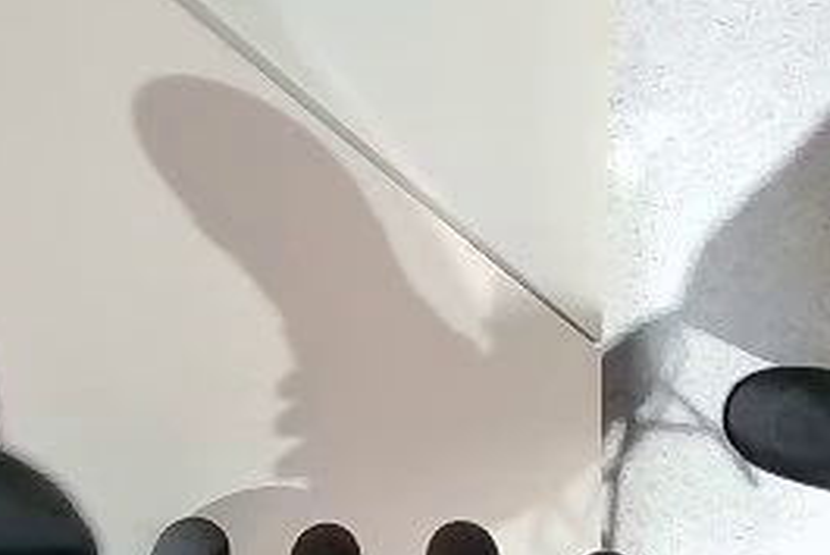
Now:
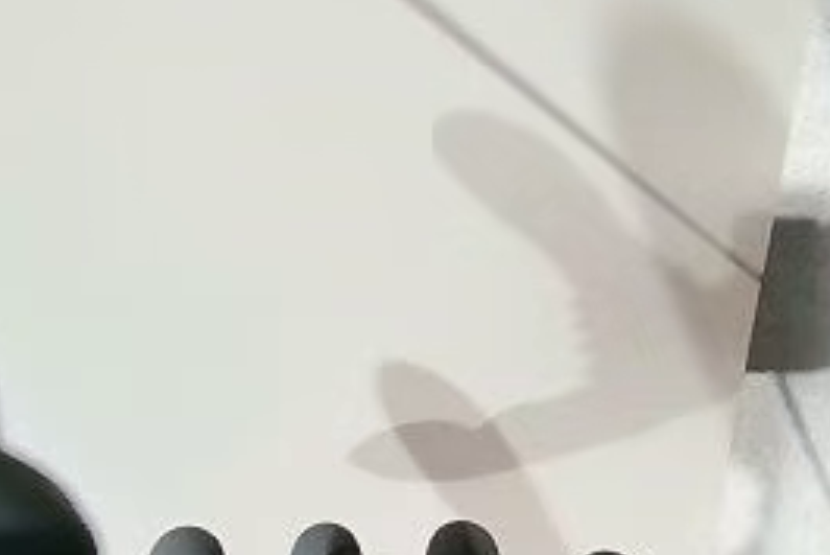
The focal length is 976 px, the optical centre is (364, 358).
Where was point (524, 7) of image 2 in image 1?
[362, 75]
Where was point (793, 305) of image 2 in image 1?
[630, 367]
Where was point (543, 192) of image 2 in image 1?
[405, 279]
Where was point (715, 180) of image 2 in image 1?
[551, 251]
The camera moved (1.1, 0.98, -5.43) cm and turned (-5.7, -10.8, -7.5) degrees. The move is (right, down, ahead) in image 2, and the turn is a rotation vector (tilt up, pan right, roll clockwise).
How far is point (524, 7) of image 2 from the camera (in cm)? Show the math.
Match in image 1: (362, 75)
Lens distortion: small
With the camera's turn undone = (362, 75) rotated by (5.7, 10.8, 7.5) degrees = (597, -26)
Shift in x = 597 - 524 = 73 px
Pixels from centre = 597 - 364 = 233 px
Depth = (focal length · move right - pixels from centre · move ahead) / shift = (976 · 1.1 - 233 · (-5.43)) / 73 = (1073.6 - (-1265.19)) / 73 = 2338.79 / 73 = 32.0 cm
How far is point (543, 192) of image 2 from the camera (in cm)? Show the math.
Match in image 1: (405, 279)
Lens distortion: small
With the camera's turn undone = (405, 279) rotated by (5.7, 10.8, 7.5) degrees = (611, 195)
Shift in x = 611 - 543 = 68 px
Pixels from centre = 611 - 364 = 247 px
Depth = (focal length · move right - pixels from centre · move ahead) / shift = (976 · 1.1 - 247 · (-5.43)) / 68 = (1073.6 - (-1341.21)) / 68 = 2414.81 / 68 = 35.5 cm
